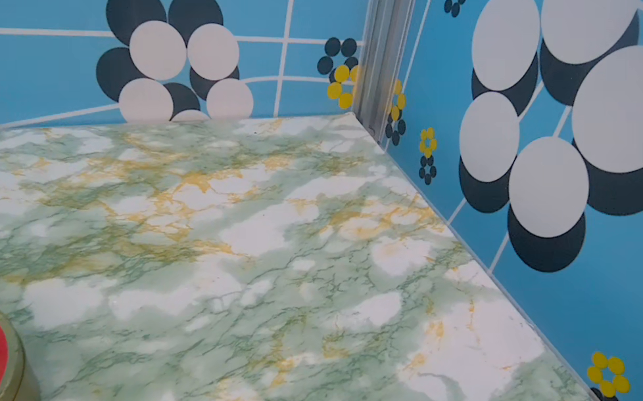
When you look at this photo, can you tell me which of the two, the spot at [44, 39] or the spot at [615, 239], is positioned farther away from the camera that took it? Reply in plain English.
The spot at [44, 39] is the farther one.
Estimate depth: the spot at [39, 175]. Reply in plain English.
I'd estimate 372mm.
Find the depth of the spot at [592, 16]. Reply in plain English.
That's 331mm.
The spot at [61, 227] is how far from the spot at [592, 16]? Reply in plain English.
It comes to 411mm.
